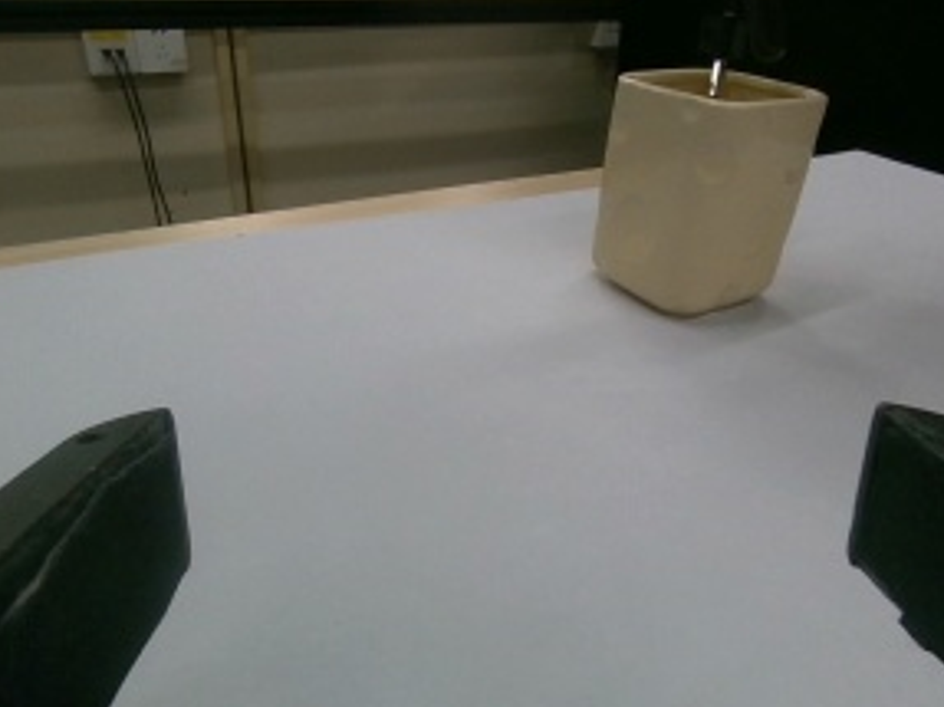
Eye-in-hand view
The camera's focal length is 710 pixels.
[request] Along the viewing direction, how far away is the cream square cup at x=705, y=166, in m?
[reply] Maybe 0.322 metres.
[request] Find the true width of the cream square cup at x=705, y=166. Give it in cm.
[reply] 9.6 centimetres, roughly.
